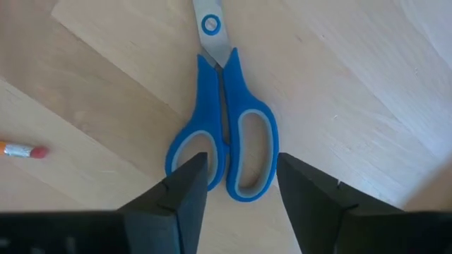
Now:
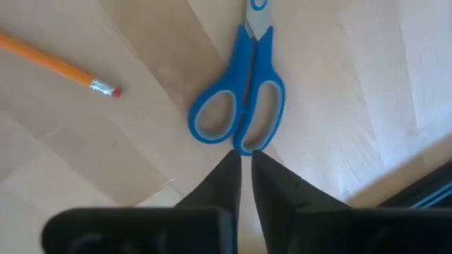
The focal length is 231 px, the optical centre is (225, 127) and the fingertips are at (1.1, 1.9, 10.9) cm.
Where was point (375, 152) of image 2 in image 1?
[407, 139]
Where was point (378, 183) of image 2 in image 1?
[433, 181]
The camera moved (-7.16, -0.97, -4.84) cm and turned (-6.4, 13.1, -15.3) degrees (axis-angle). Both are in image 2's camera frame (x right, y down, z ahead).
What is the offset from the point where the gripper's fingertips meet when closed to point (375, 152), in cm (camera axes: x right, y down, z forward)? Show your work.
In image 1: (407, 139)
Lens distortion: small
With the camera's turn undone = (407, 139) rotated by (6.4, -13.1, 15.3) degrees = (328, 148)
Disparity in x = 328 − 375 = -47 px
Pixels from centre = 328 − 225 = 103 px
Depth = (focal length × move right − pixels from centre × move ahead) / disparity = (231 × (-7.16) − 103 × (-4.84)) / (-47) = (-1653.96 − (-498.52)) / (-47) = -1155.44 / (-47) = 24.6 cm
Right of the camera ≈ 16.2 cm
Down from the camera ≈ 2.8 cm
Offset = (right, down, depth) − fingertips = (16.2, 2.8, 24.6) − (1.1, 1.9, 10.9) = (15.1, 0.9, 13.7) cm
Between the fingers? no
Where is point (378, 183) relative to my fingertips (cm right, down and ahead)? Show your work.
In image 1: (433, 181)
Lens distortion: small
With the camera's turn undone = (433, 181) rotated by (6.4, -13.1, 15.3) degrees = (335, 186)
Disparity in x = 335 − 378 = -43 px
Pixels from centre = 335 − 225 = 110 px
Depth = (focal length × move right − pixels from centre × move ahead) / disparity = (231 × (-7.16) − 110 × (-4.84)) / (-43) = (-1653.96 − (-532.4)) / (-43) = -1121.56 / (-43) = 26.1 cm
Right of the camera ≈ 17.6 cm
Down from the camera ≈ 6.5 cm
Offset = (right, down, depth) − fingertips = (17.6, 6.5, 26.1) − (1.1, 1.9, 10.9) = (16.5, 4.6, 15.2) cm
Between the fingers? no
